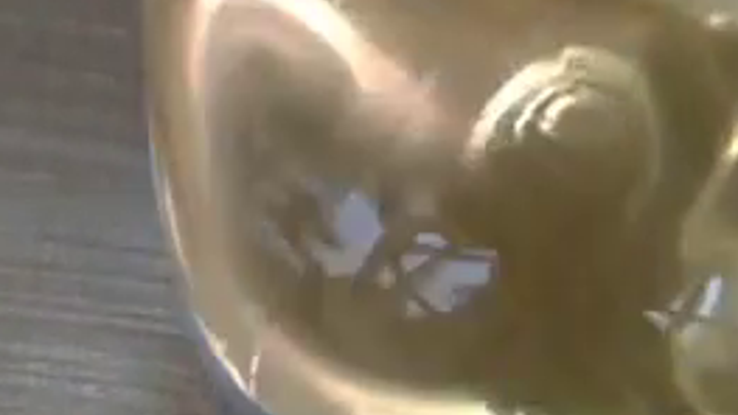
viewer distance to pixel (x=172, y=234) - 17.1 centimeters
viewer distance to pixel (x=51, y=124) - 17.1 centimeters
viewer distance to pixel (x=166, y=242) - 17.0 centimeters
viewer distance to pixel (x=9, y=287) - 15.8 centimeters
viewer distance to pixel (x=68, y=192) - 16.7 centimeters
